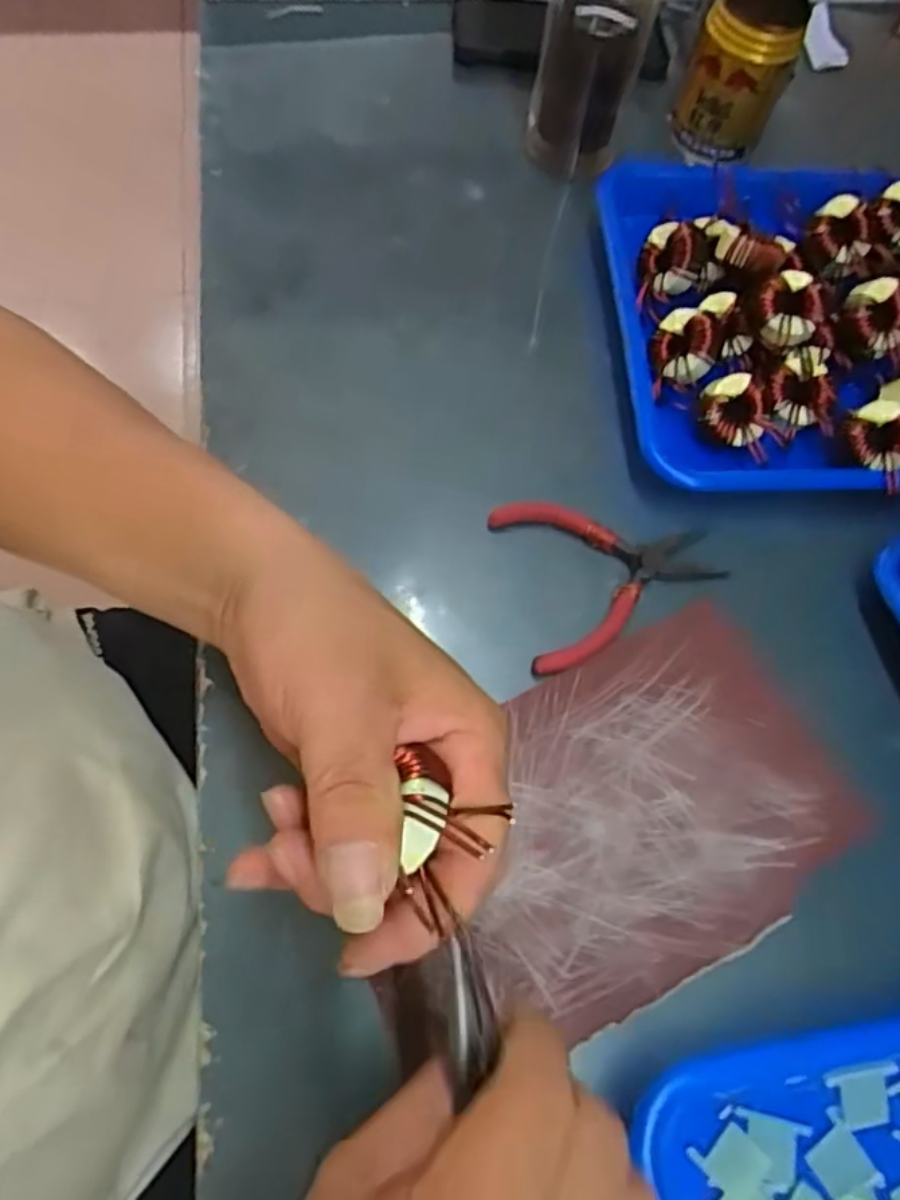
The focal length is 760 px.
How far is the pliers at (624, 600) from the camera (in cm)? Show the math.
Edges: (488, 517), (728, 574)
Physical span across the view ≈ 12.7 cm
Apparent span = √((728 − 488)² + (574 − 517)²) = 247 px
Distance from the camera = focal length × physical span / apparent span = 760 × 12.7 / 247 = 39.1 cm
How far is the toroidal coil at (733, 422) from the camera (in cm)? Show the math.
Edges: (735, 372), (736, 450)
Physical span across the view ≈ 4.3 cm
Apparent span = √((736 − 735)² + (450 − 372)²) = 78 px
Distance from the camera = focal length × physical span / apparent span = 760 × 4.3 / 78 = 41.9 cm
